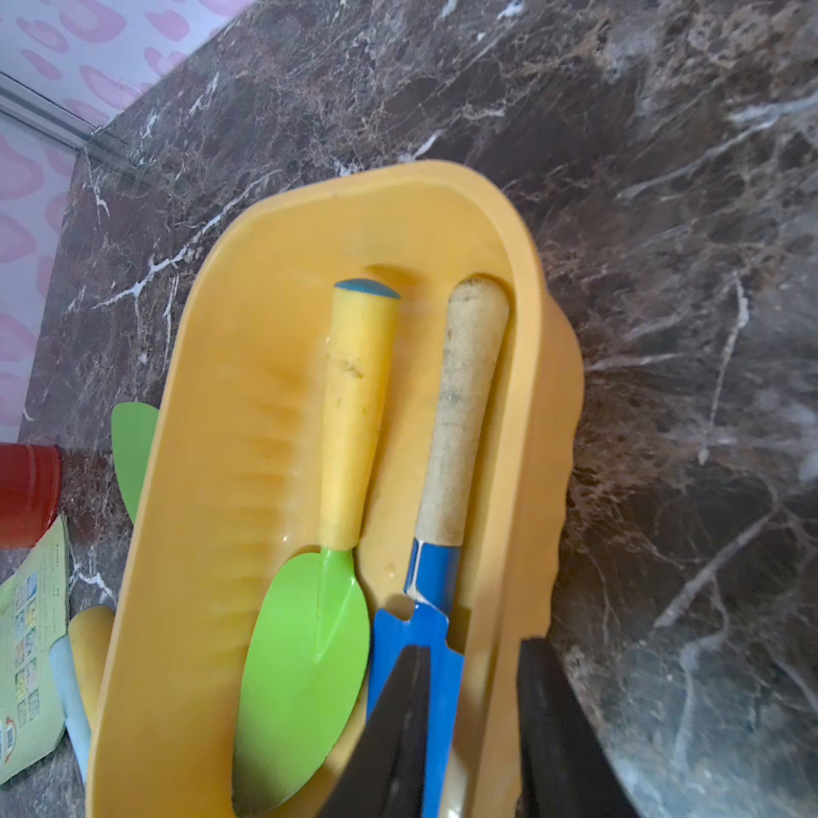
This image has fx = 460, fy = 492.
How much do I need to move up or down, in my own frame, to center the gripper on the pale handle located at 476,305? (in mm) -> 47 millimeters up
How far in front of the end effector tip, along its axis, is the pale handle located at 476,305? (in mm) -> around 94 millimeters
